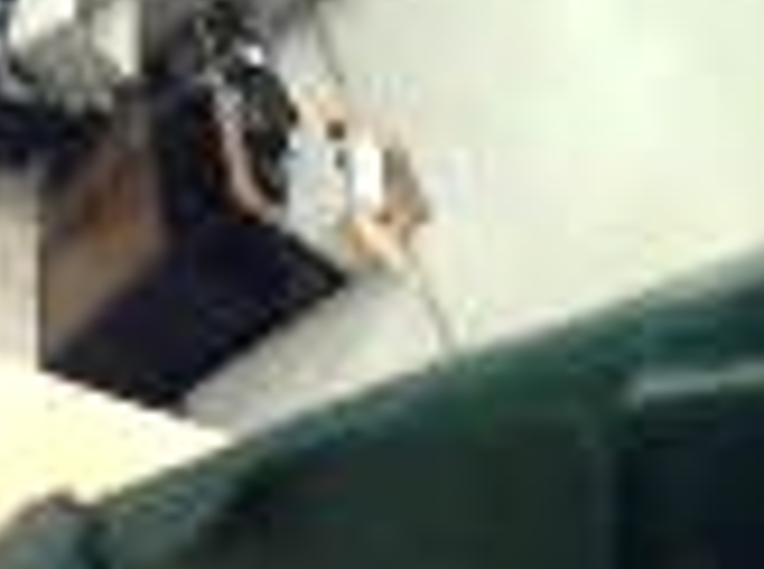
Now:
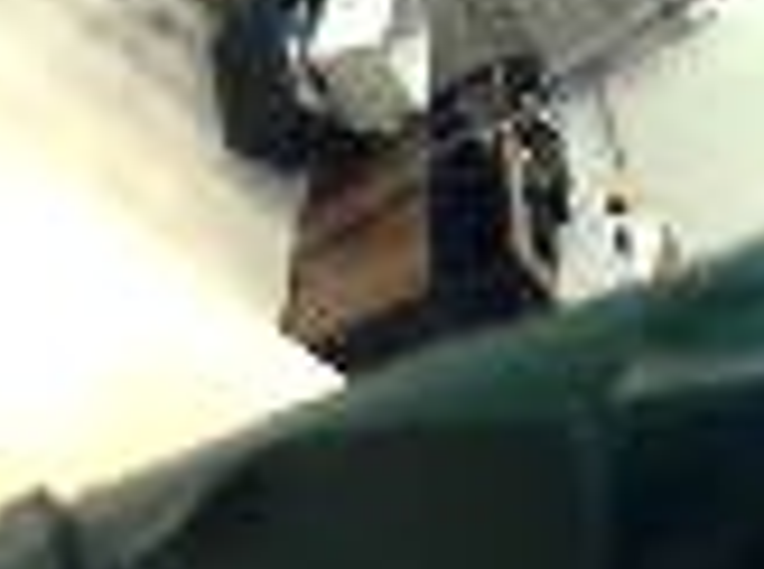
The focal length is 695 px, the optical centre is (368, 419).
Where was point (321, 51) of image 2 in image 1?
[20, 39]
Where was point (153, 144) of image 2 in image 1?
out of view
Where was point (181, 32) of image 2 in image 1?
out of view
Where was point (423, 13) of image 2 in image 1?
out of view
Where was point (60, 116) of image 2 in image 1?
out of view
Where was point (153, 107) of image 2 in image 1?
out of view
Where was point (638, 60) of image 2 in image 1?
out of view
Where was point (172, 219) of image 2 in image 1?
out of view
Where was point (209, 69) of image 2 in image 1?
out of view
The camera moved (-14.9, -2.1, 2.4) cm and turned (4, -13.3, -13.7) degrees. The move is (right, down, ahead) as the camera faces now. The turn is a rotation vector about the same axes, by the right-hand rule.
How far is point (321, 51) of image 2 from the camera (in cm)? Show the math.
In image 1: (20, 39)
Lens distortion: too large to triangulate
Depth by eye ≈ 171.5 cm
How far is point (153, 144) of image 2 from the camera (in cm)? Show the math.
In image 1: out of view, so can't triangulate
Depth by eye ≈ 167.9 cm
